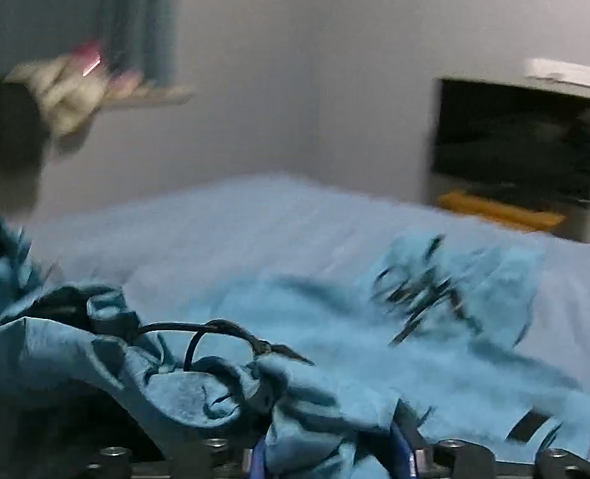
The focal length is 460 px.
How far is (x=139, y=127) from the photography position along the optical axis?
2245mm

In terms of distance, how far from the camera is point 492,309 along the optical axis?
0.681 m

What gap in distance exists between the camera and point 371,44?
242.1 cm

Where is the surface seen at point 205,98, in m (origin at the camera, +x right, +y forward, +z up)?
(-0.503, 2.482, 0.799)

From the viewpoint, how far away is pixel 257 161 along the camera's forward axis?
111.56 inches

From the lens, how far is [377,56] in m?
2.413

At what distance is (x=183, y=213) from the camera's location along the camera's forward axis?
125.4cm

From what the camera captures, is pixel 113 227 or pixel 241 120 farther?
pixel 241 120

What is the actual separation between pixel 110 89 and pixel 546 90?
2.012 meters

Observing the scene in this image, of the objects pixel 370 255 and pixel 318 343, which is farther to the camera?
pixel 370 255

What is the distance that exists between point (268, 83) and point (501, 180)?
1516 millimetres

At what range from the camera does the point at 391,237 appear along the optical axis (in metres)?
1.048

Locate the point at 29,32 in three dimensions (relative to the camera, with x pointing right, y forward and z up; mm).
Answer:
(-1263, 1776, 1041)

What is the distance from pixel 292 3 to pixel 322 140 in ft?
3.120

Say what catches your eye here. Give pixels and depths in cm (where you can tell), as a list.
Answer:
- dark screen (518, 150): 187.2 cm
- drawstring (188, 328)

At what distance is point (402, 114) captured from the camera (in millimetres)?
2384

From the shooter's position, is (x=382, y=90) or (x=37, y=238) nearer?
(x=37, y=238)

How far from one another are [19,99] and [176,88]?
0.952 meters
